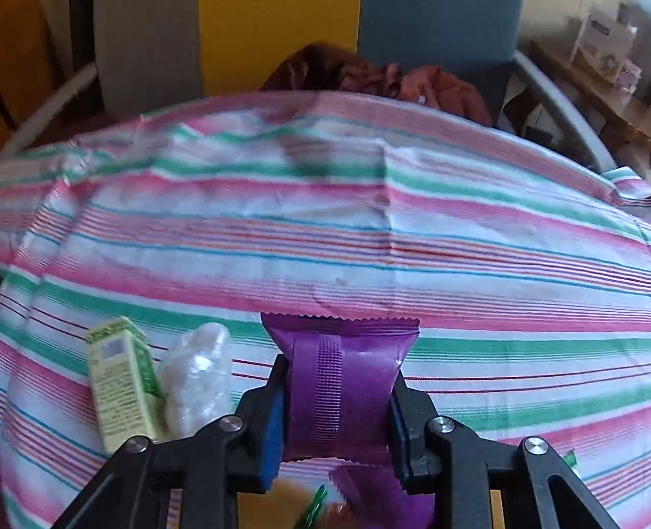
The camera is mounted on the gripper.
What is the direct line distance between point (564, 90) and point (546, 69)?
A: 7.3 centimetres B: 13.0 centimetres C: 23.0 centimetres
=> B
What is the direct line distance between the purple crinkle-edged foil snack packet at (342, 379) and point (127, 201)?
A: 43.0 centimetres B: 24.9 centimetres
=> B
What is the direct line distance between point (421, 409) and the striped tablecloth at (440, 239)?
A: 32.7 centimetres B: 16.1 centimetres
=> B
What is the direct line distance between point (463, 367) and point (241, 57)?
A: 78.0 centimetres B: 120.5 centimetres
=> A
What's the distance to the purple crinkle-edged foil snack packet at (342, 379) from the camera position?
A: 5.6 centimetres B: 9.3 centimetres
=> B
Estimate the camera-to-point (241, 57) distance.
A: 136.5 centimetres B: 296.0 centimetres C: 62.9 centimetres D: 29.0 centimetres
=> C
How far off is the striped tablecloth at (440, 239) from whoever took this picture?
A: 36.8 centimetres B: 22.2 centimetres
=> B
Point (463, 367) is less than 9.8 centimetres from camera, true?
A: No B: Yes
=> A
